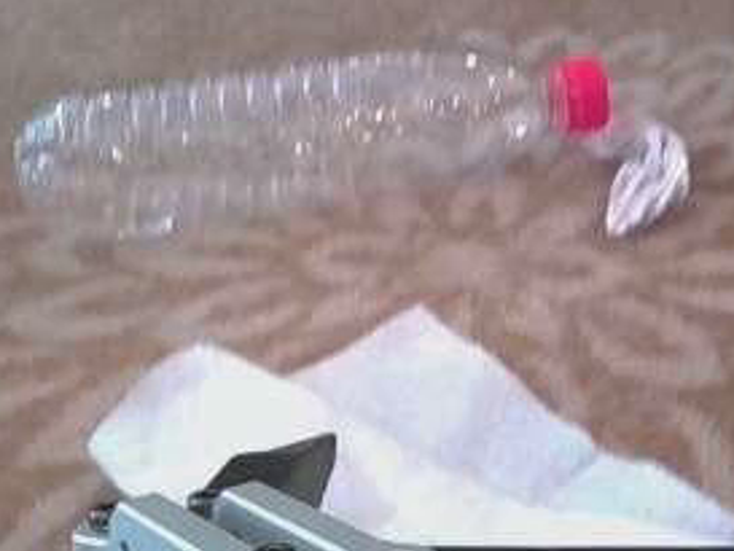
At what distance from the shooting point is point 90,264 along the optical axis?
440mm

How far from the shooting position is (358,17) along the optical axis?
2.010ft

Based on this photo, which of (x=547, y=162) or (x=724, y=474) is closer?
(x=724, y=474)

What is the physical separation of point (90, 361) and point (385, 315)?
104 millimetres

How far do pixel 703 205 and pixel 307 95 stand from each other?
0.159 m

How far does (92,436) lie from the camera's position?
355mm

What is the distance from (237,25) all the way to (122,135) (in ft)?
0.780

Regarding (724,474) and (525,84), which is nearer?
(724,474)

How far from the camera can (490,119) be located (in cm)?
42.2

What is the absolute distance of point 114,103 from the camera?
0.414m

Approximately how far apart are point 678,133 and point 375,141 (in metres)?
0.135

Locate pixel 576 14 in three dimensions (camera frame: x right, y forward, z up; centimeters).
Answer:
(11.6, 57.0, 14.6)

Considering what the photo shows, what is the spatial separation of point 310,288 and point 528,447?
4.86 inches

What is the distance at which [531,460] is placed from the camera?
0.988 feet

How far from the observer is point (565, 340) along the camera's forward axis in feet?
1.151

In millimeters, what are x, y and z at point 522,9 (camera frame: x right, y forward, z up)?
(89, 589, 152)

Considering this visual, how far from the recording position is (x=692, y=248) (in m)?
0.379

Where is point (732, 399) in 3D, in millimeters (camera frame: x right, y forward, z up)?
(112, 313, -38)

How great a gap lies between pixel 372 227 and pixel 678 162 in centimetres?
12.5

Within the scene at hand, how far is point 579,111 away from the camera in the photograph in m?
0.416
